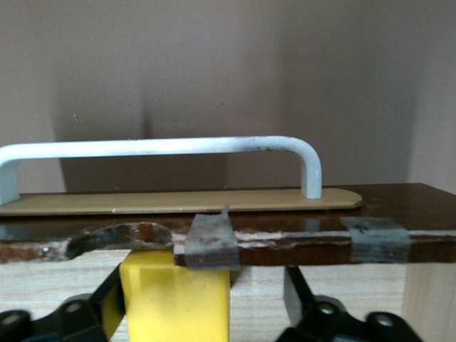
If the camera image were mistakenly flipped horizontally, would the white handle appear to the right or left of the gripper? right
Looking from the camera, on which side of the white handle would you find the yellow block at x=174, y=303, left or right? right
